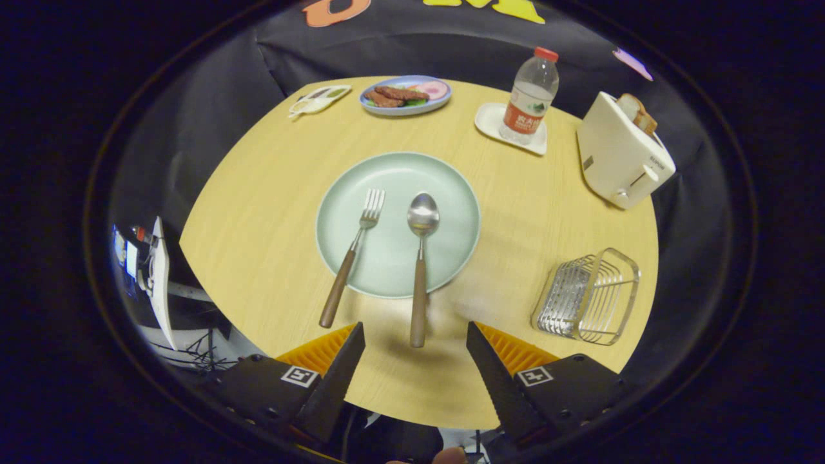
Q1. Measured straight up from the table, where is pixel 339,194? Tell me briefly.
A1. Its height is 15mm.

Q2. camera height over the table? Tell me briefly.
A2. It's 234mm up.

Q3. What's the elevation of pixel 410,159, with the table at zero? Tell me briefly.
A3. It's 22mm up.

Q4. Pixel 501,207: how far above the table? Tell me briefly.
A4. It's 0mm up.

